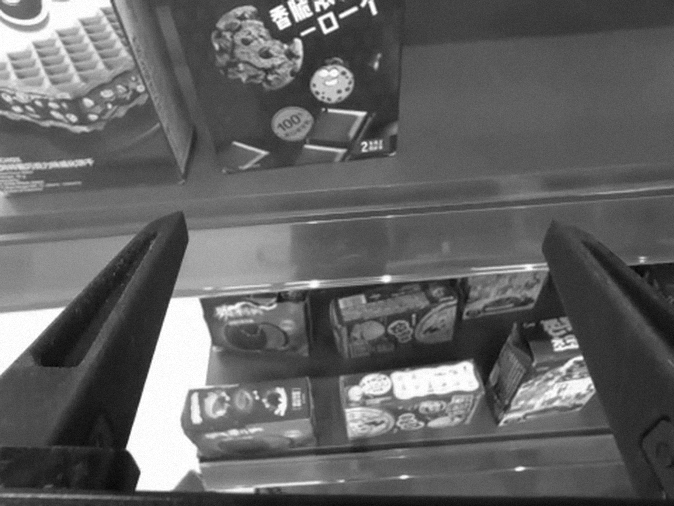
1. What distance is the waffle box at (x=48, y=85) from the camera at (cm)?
18.0 cm
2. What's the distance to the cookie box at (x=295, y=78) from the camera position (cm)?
19.4 cm
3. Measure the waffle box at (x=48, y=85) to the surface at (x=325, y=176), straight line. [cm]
12.0 cm
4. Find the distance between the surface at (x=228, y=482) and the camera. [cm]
51.0 cm
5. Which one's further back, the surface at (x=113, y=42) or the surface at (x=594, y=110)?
the surface at (x=594, y=110)
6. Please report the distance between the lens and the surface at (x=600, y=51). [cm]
29.0 cm
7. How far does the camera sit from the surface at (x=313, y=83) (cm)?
19.7 cm
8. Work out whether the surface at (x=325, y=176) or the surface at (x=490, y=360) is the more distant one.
the surface at (x=490, y=360)
